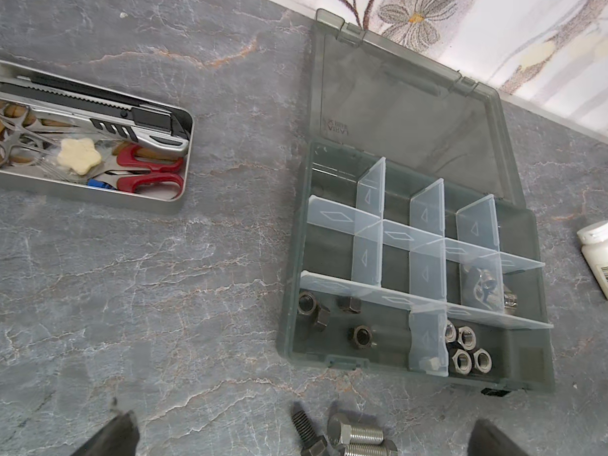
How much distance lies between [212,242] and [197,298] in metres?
0.049

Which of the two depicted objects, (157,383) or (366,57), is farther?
(366,57)

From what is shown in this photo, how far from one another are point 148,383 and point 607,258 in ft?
1.898

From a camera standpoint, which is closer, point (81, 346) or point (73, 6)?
point (81, 346)

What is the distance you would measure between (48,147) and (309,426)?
12.04 inches

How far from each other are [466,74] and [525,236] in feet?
0.927

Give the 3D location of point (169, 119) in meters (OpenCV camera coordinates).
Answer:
(-0.118, -0.088, 0.294)

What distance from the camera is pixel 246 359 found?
0.284 m

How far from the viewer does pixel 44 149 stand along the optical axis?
0.270 metres

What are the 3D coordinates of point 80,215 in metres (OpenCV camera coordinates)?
(-0.183, -0.009, 0.271)

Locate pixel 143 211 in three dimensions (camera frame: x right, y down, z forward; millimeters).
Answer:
(-139, -13, 287)

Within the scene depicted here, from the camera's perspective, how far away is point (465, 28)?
49.3 cm

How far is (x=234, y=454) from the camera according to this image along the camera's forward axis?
0.855ft

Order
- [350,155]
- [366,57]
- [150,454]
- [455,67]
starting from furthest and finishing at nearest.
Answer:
[455,67]
[366,57]
[350,155]
[150,454]

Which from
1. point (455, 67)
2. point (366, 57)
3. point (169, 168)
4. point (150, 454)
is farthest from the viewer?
point (455, 67)

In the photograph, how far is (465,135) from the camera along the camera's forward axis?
47.0 cm

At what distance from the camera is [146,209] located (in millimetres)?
284

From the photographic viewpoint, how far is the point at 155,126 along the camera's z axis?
28.9cm

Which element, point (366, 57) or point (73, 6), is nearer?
point (73, 6)

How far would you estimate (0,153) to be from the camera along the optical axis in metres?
0.258

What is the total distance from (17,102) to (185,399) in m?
0.254

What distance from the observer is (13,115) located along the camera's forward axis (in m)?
0.269

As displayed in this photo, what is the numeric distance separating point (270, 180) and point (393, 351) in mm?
205
